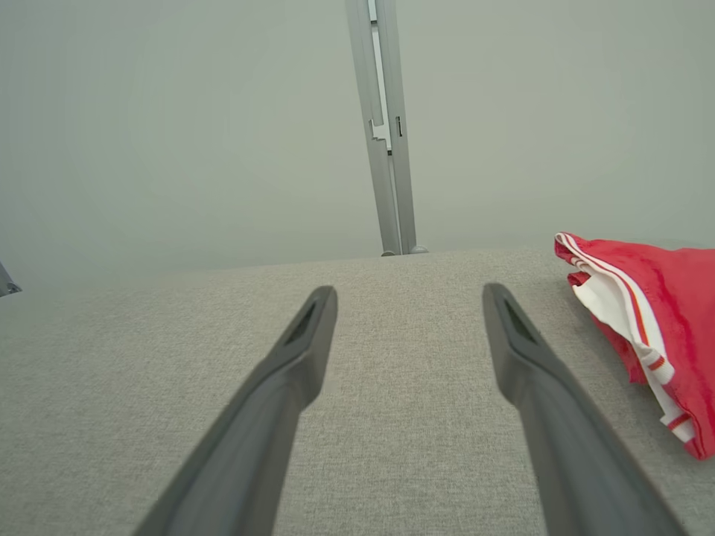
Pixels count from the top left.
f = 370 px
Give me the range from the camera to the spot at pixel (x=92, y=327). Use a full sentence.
The spot at pixel (x=92, y=327) has a depth from the camera of 16.6 in.

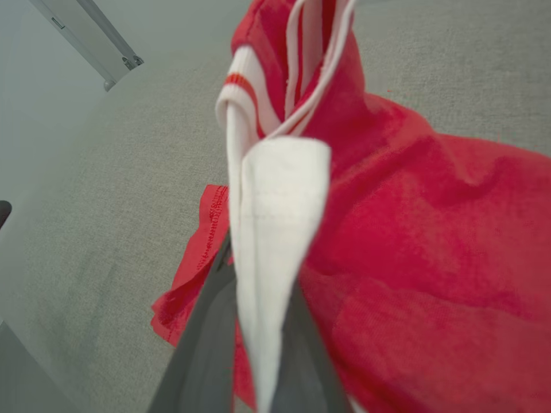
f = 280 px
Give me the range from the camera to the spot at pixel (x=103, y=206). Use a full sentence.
The spot at pixel (x=103, y=206) has a depth from the camera of 11.8 in.

